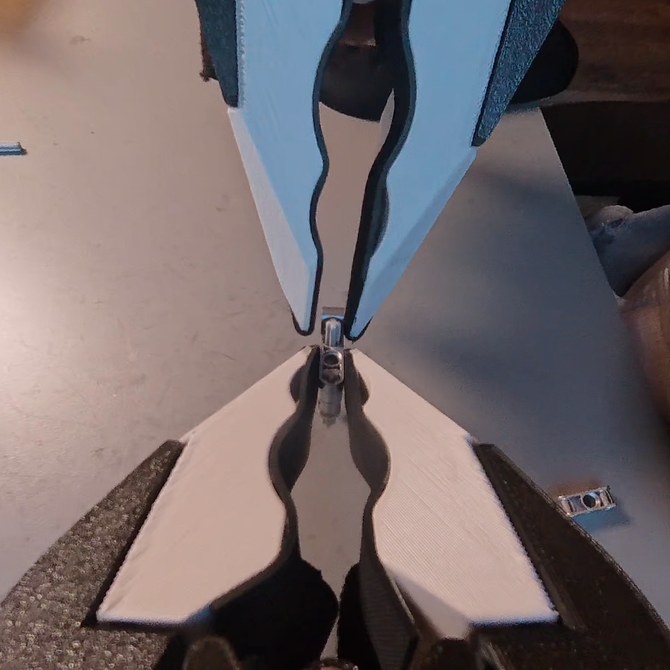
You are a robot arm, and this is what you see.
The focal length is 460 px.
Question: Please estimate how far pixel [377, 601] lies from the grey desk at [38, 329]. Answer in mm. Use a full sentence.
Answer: Pixel [377, 601] and the grey desk at [38, 329] are 187mm apart.

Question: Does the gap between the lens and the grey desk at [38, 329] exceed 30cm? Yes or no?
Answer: no

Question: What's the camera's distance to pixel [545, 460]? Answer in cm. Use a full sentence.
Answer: Pixel [545, 460] lies at roughly 18.0cm from the camera.

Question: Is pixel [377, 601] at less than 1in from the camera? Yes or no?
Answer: no

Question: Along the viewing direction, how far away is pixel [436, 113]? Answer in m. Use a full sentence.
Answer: The distance from the camera to pixel [436, 113] is 0.129m.

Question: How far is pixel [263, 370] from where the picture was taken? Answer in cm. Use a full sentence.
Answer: The range from the camera to pixel [263, 370] is 19.4cm.

